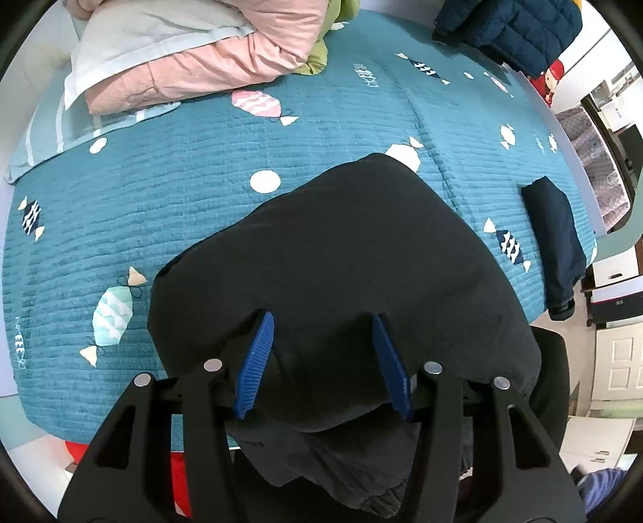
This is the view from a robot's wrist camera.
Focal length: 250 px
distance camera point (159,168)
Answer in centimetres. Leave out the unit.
29.8
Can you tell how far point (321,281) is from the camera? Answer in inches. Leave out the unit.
5.1
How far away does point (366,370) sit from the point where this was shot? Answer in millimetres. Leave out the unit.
112
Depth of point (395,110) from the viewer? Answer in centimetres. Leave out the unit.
42.7
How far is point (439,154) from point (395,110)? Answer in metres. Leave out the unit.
0.128
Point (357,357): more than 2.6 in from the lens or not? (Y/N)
Y
